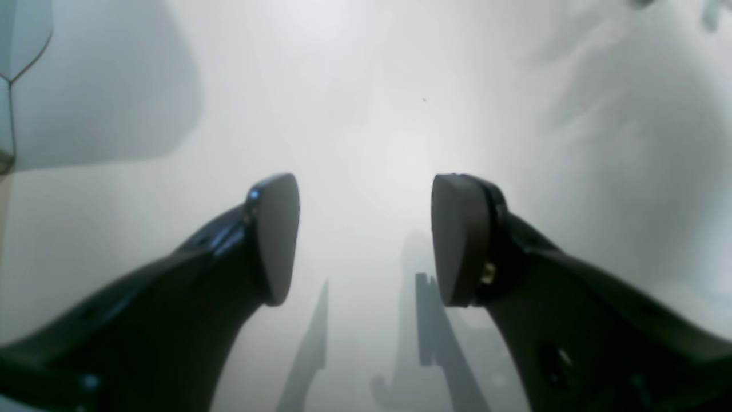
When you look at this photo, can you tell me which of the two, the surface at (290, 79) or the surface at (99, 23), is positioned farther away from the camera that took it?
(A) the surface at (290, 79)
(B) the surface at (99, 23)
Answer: B
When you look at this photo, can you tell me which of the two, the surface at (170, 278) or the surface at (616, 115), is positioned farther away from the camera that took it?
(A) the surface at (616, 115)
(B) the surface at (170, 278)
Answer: A
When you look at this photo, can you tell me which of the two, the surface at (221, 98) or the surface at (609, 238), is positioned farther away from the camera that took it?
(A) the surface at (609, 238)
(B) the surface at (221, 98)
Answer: B
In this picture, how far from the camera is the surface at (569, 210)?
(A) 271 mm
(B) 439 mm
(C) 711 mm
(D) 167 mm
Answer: D
